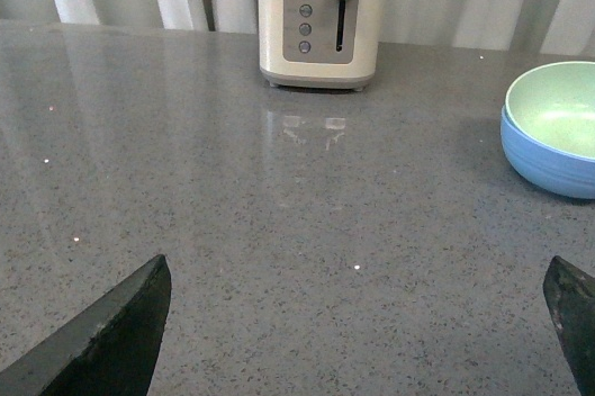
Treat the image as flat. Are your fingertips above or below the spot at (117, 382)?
Above.
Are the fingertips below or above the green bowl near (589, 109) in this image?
Below.
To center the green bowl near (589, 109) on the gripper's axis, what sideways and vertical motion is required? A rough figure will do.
Right: 266 millimetres, down: 92 millimetres.
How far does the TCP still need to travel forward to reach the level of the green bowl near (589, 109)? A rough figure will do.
335 millimetres.
